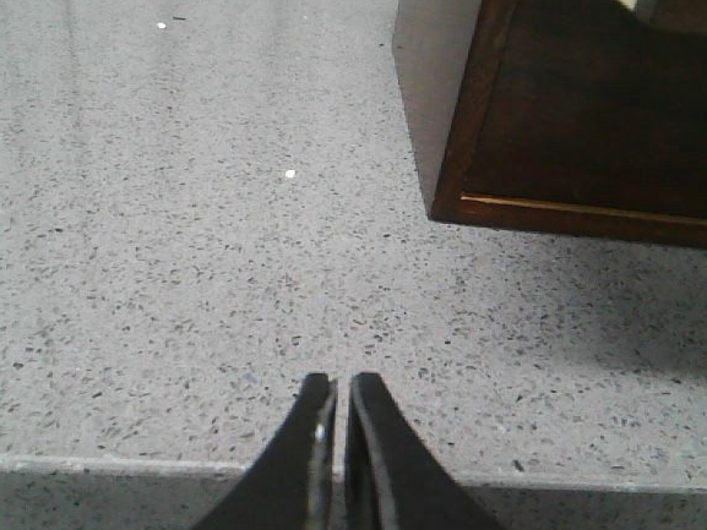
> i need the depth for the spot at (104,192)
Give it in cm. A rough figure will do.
24
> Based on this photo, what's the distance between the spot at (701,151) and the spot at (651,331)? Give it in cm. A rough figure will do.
8
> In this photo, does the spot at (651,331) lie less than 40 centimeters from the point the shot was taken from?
yes
